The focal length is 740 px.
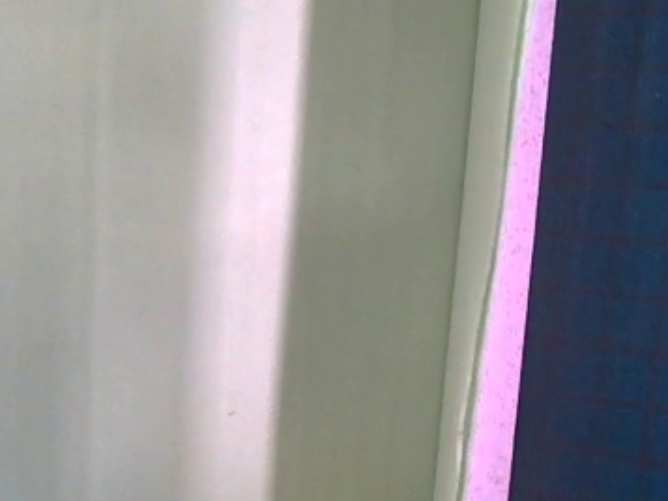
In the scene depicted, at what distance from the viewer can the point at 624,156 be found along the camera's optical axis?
475 mm

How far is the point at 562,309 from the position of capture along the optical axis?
49.5 cm

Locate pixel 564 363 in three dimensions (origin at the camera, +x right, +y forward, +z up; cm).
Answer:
(16.1, 49.5, -7.9)

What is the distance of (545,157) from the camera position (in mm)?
498

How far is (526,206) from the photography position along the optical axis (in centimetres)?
48.3

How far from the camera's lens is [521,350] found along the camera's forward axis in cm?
50.1

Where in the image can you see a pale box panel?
(105, 221)

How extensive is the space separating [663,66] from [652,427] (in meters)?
0.240

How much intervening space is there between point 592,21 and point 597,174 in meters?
0.102

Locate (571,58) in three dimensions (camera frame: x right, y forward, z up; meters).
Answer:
(0.161, 0.489, 0.130)

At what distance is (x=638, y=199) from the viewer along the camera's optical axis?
47.0 cm

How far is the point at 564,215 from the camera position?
1.619ft

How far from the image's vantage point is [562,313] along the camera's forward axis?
0.495 metres
